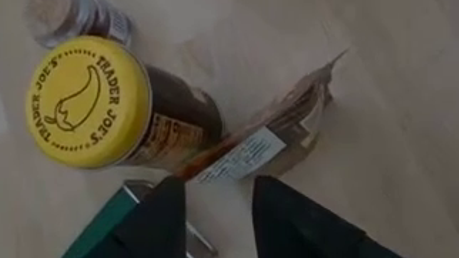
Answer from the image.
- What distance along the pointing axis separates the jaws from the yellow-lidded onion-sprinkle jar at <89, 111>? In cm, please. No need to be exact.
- 6 centimetres.
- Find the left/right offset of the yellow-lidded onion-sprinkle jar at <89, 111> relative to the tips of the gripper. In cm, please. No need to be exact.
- Left 4 centimetres.
